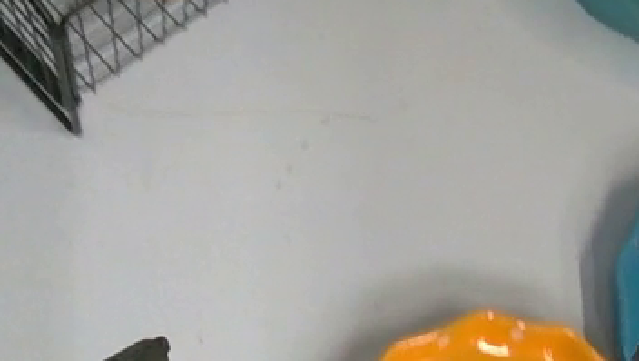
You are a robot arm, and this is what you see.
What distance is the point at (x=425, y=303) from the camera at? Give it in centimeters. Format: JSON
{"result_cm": 41}

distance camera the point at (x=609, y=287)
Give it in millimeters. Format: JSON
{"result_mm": 436}

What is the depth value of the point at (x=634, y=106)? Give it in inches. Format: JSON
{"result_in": 19}

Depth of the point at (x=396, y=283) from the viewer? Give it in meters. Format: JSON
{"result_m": 0.41}

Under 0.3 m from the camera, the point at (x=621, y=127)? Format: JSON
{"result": false}

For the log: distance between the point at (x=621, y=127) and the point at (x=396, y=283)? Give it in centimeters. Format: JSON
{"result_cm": 18}

